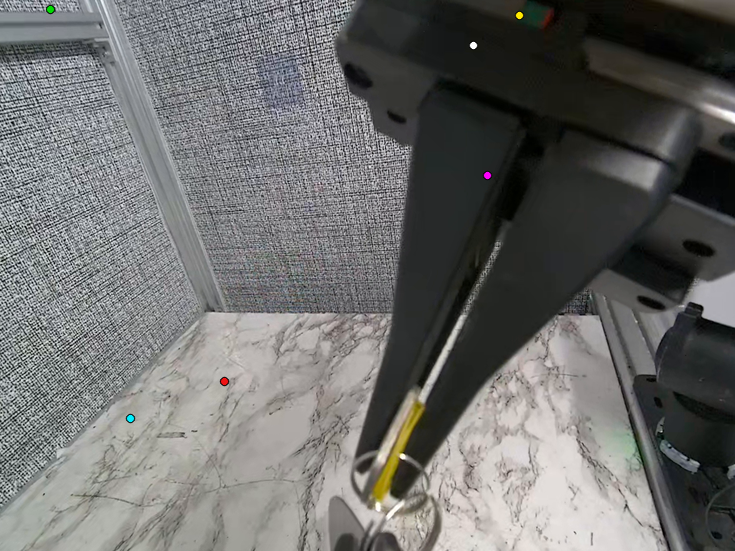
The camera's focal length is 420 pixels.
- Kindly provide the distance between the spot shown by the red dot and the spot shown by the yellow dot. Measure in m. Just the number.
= 0.626
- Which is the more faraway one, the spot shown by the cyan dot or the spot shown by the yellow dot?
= spot shown by the cyan dot
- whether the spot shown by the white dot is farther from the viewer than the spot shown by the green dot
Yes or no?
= No
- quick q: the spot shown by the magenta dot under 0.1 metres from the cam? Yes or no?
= Yes
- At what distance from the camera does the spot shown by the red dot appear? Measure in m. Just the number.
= 0.625
